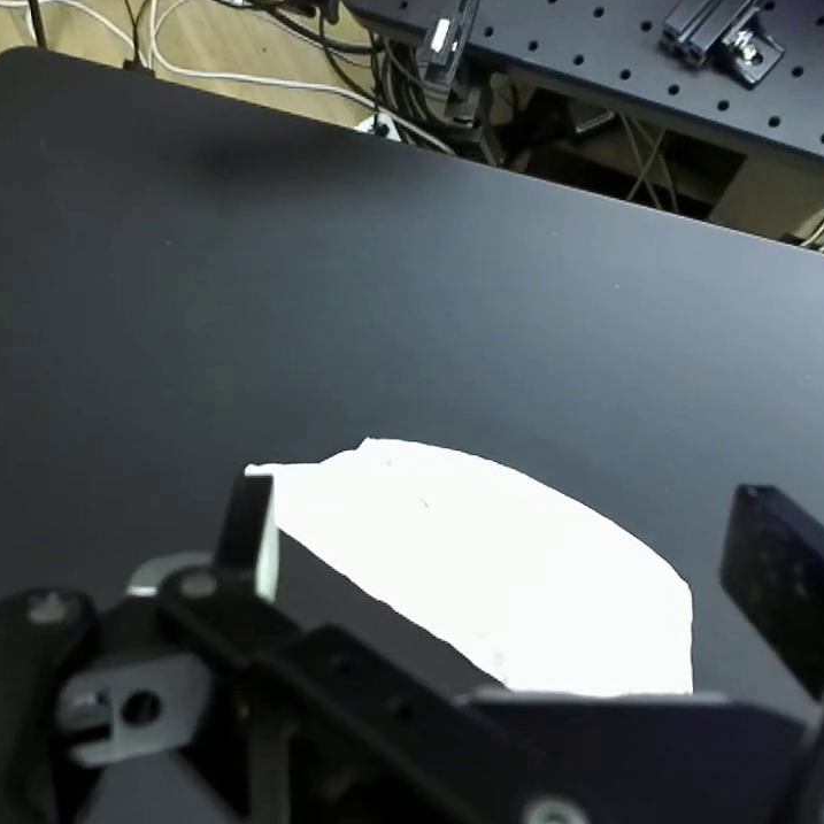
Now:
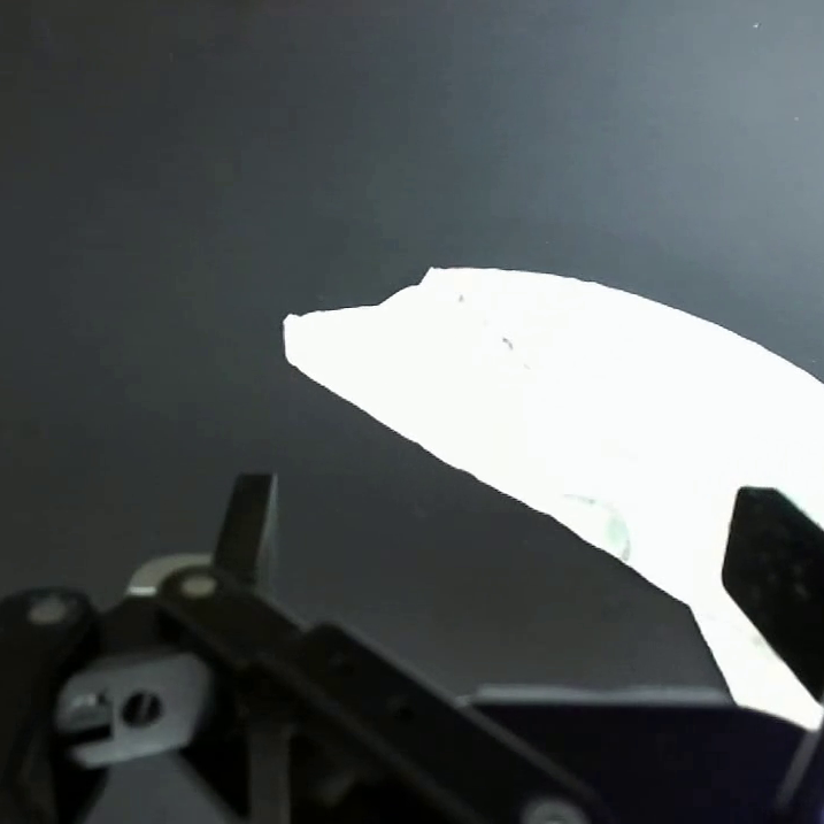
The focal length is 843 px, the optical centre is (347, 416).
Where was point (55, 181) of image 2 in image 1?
[57, 330]
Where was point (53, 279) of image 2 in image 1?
[45, 411]
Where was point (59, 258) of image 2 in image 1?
[52, 394]
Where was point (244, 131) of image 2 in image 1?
[223, 312]
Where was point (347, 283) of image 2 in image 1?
[299, 442]
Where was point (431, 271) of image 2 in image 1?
[367, 440]
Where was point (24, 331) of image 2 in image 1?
[13, 452]
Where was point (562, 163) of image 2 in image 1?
[473, 368]
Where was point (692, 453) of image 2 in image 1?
[560, 601]
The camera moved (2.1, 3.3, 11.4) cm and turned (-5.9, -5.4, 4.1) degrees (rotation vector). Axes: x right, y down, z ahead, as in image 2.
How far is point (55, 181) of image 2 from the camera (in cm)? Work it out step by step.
Same point in image 1: (57, 330)
Lens distortion: small
Without the rotation = (57, 330) rotated by (5.9, 5.4, -4.1) degrees = (131, 263)
Shift in y = 263 - 181 = 82 px
Pixels from centre = 263 - 416 = -153 px
Depth = (focal length × move down - pixels from centre × move ahead) / shift = (843 × 3.3 - (-153) × 11.4) / 82 = (2781.9 - (-1744.2)) / 82 = 4526.1 / 82 = 55.2 cm
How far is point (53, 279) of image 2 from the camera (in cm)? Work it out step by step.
Same point in image 1: (45, 411)
Lens distortion: small
Without the rotation = (45, 411) rotated by (5.9, 5.4, -4.1) degrees = (128, 344)
Shift in x = 128 - 53 = 75 px
Pixels from centre = 128 - 347 = -219 px
Depth = (focal length × move right - pixels from centre × move ahead) / shift = (843 × 2.1 - (-219) × 11.4) / 75 = (1770.3 - (-2496.6)) / 75 = 4266.9 / 75 = 56.9 cm
